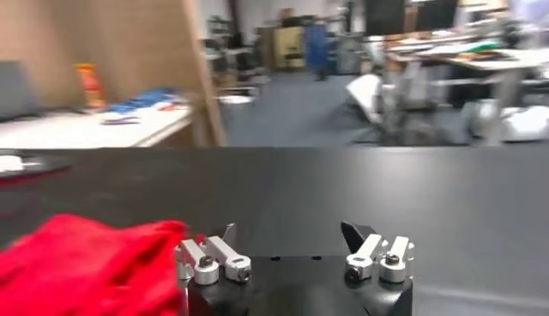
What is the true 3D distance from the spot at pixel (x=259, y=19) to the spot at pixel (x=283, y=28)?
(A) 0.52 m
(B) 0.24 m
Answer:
A
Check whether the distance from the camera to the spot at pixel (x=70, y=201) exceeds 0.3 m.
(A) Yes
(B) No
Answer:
A
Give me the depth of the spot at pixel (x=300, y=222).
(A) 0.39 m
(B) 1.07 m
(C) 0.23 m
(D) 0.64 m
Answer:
A
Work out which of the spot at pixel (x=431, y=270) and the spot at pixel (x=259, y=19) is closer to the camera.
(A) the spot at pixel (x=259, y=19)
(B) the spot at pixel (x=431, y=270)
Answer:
B
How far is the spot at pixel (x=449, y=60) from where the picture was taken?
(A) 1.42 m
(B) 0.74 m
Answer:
A
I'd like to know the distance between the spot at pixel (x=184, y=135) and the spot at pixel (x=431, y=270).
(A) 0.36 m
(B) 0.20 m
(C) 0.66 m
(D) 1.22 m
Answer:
D
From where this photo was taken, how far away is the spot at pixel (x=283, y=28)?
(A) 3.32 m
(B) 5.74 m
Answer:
B
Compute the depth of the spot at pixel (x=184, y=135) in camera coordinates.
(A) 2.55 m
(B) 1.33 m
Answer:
B
